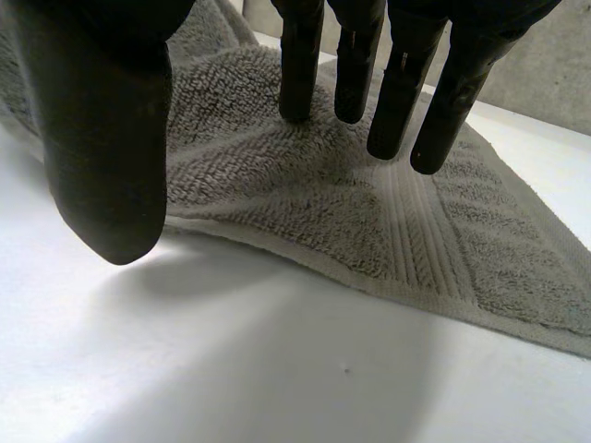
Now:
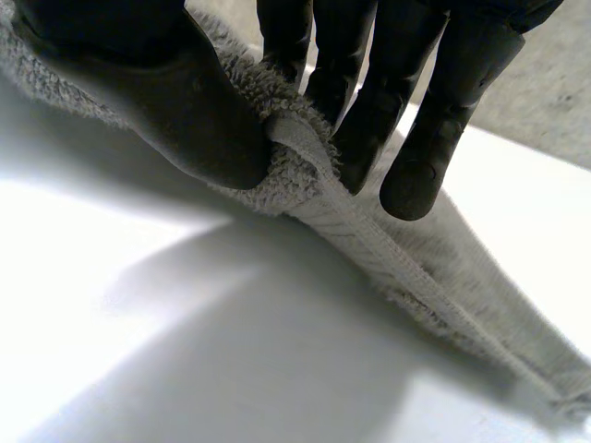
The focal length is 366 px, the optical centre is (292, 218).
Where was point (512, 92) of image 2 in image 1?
[587, 84]
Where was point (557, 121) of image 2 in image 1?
out of view
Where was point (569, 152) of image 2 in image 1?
out of view
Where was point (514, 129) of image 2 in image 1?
[588, 122]
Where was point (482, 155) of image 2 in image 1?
[553, 149]
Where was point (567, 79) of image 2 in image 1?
out of view
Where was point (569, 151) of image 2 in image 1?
out of view
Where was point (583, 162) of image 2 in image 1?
out of view
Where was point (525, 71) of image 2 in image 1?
out of view
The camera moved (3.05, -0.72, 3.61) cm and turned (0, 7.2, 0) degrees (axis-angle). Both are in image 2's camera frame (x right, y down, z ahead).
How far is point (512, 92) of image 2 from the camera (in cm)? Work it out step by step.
In image 1: (587, 84)
Lens distortion: small
With the camera's turn undone = (587, 84) rotated by (0, -7.2, 0) degrees = (518, 95)
Parallax in x = 518 - 512 = 6 px, too small to triangulate
Depth by eye ≈ 52.7 cm
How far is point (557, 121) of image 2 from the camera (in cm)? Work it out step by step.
In image 1: out of view, so can't triangulate
Depth by eye ≈ 50.9 cm
